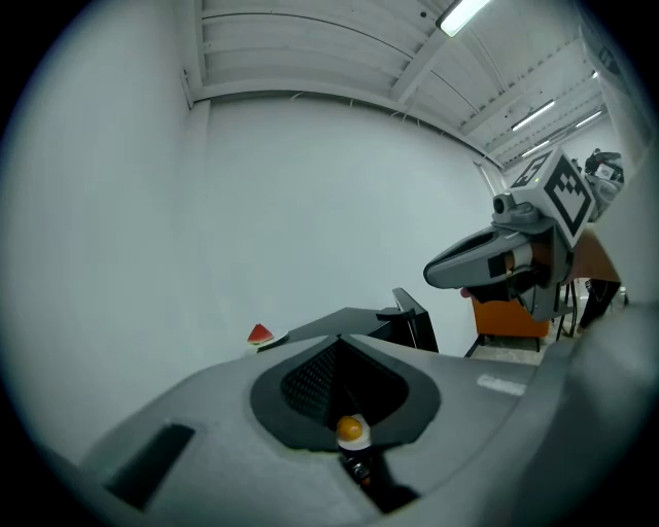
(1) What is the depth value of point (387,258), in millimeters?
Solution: 895
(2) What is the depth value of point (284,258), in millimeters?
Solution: 705
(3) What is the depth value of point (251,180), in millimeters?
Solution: 725
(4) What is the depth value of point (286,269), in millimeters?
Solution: 699
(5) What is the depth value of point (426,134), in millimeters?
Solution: 1479
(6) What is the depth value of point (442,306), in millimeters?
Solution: 1001
